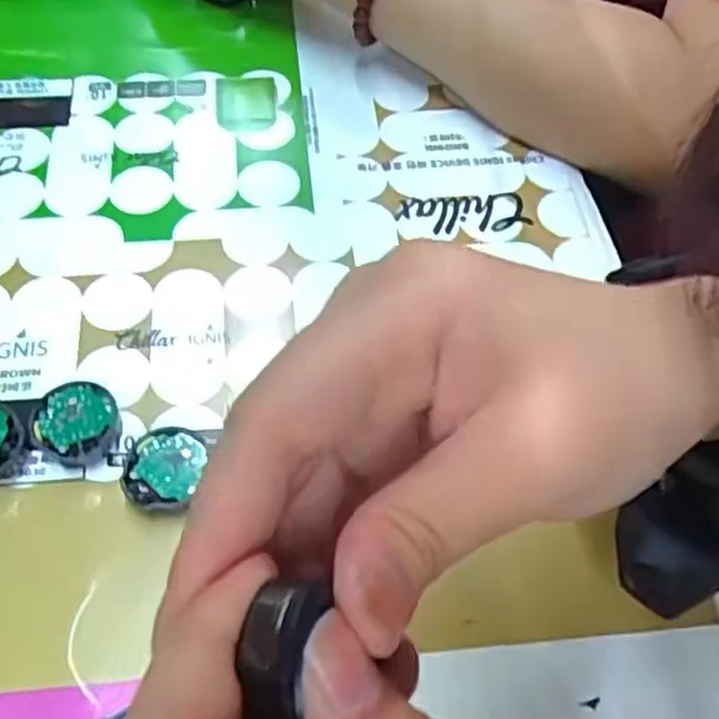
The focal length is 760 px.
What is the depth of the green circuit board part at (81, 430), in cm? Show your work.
Opposite edges: (30, 426), (120, 426)
True size ~ 3.2 cm
Size in pixels = 120 - 30 = 90 px
Distance = focal length * true size / size in pixels = 760 * 3.2 / 90 = 27.0 cm
